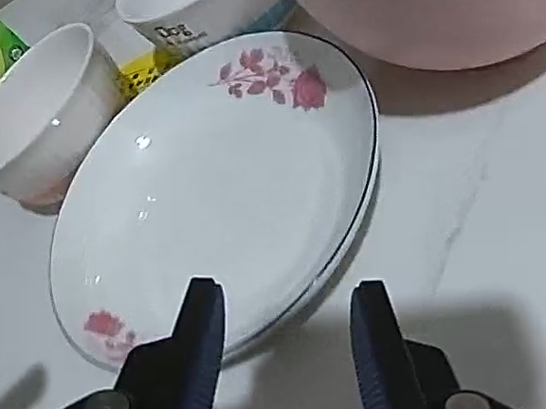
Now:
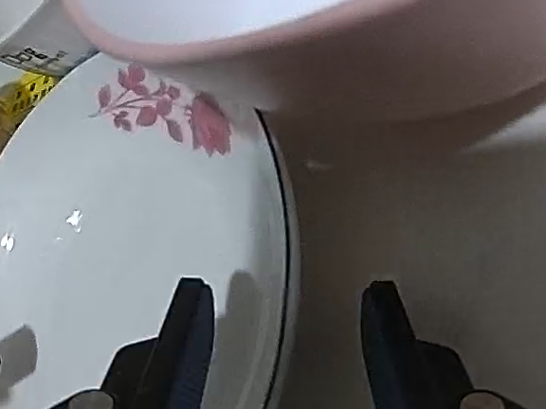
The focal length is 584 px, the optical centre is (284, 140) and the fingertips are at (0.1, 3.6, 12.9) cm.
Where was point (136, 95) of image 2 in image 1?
[251, 72]
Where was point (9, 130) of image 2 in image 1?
[136, 91]
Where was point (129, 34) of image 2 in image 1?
out of view
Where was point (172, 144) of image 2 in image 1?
[274, 106]
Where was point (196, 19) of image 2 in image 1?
out of view
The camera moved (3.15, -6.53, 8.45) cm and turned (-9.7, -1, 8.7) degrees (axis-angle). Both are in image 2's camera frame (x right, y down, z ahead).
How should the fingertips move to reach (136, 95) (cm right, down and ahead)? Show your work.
Same point in image 1: (251, 72)
Lens distortion: small
With the camera's turn undone = (251, 72) rotated by (9.7, 1, -8.7) degrees = (242, -25)
Disparity in y = -25 − 95 = -120 px
Pixels from centre = -25 − 140 = -165 px
Depth = (focal length × move down − pixels from centre × move ahead) / disparity = (584 × (-6.53) − (-165) × 8.45) / (-120) = (-3813.52 − (-1394.25)) / (-120) = -2419.27 / (-120) = 20.2 cm
Right of the camera ≈ -5.3 cm
Down from the camera ≈ -1.6 cm
From the fingertips = (right, down, depth) − fingertips = (-5.3, -1.6, 20.2) − (0.1, 3.6, 12.9) = (-5.4, -5.2, 7.3) cm
Between the fingers? no
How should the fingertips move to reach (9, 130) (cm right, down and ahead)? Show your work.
Same point in image 1: (136, 91)
Lens distortion: too large to triangulate
Depth by eye ≈ 24.7 cm
Right of the camera ≈ -12.6 cm
Down from the camera ≈ -0.5 cm
From the fingertips = (right, down, depth) − fingertips = (-12.6, -0.5, 24.7) − (0.1, 3.6, 12.9) = (-12.7, -4.1, 11.8) cm
Between the fingers? no
